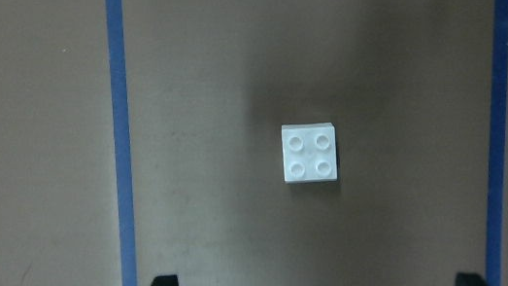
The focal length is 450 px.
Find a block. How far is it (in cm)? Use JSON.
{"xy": [308, 144], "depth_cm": 26.1}
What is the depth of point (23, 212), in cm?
26.8
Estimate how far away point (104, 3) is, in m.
0.257
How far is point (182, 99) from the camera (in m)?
0.260
